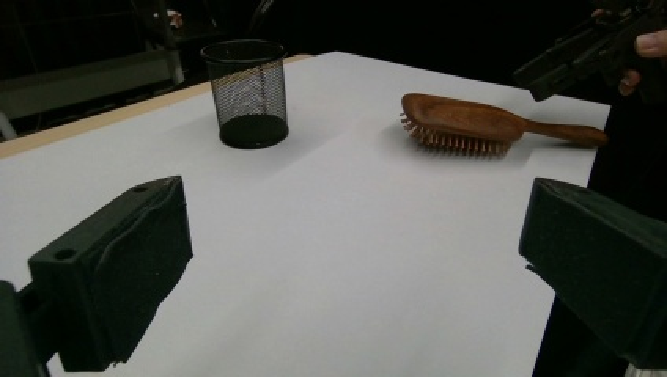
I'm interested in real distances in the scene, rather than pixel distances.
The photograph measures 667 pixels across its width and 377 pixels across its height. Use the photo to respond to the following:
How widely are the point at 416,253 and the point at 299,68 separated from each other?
0.482 meters

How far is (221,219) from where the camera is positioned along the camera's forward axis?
291 mm

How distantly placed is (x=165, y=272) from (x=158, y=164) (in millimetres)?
318

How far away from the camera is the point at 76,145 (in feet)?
1.279

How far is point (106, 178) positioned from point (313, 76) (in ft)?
1.229

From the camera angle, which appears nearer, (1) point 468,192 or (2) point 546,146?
(1) point 468,192

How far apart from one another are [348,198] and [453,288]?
0.122 meters

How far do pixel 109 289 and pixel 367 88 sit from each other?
1.749 ft

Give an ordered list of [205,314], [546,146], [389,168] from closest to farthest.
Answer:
[205,314] → [389,168] → [546,146]

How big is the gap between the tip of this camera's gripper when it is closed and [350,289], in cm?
14.0

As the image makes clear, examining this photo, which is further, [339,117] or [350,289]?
[339,117]

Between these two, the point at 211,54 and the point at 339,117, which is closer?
the point at 211,54

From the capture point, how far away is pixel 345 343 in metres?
0.202

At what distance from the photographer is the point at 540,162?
374 millimetres

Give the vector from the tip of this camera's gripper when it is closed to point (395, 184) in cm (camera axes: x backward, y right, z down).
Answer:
(-22.5, 5.1, -0.6)

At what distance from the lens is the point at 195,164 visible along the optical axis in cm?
36.1

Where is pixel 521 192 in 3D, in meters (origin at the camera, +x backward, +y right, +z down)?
(-0.328, 0.182, 0.004)

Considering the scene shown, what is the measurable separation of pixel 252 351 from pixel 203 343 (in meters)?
0.030

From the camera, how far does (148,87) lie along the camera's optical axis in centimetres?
182.3

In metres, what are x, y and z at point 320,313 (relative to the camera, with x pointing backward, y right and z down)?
(-0.218, -0.009, 0.080)

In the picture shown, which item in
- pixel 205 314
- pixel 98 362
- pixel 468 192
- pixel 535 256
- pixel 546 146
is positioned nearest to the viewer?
pixel 98 362

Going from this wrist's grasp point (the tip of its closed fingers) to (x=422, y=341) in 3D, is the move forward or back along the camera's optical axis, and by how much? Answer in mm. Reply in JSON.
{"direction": "forward", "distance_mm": 92}

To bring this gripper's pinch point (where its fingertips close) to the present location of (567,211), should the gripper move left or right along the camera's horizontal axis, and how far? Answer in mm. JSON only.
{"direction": "right", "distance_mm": 43}

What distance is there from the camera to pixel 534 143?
0.410 meters

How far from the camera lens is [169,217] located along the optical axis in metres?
0.081

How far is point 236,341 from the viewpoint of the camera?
0.662 feet

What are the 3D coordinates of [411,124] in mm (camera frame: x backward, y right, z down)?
(-387, 88, -72)
